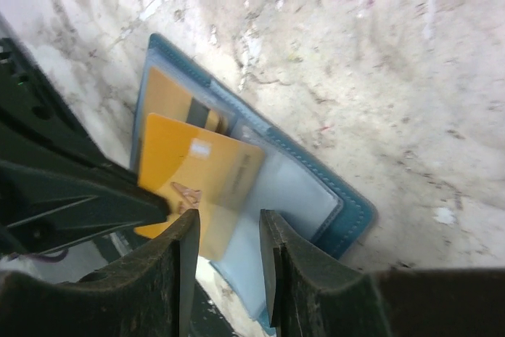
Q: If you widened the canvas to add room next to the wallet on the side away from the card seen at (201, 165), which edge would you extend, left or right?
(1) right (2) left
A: 1
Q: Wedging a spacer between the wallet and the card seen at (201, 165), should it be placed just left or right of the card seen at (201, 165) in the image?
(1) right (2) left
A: 1
